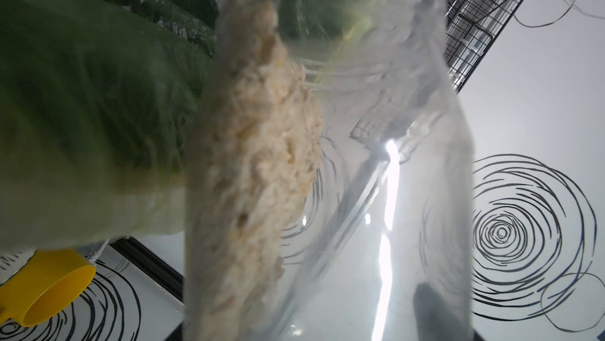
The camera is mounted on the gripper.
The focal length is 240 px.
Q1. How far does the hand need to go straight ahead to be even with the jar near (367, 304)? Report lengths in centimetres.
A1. 0.8cm

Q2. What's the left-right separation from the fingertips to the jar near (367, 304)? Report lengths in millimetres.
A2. 20mm right

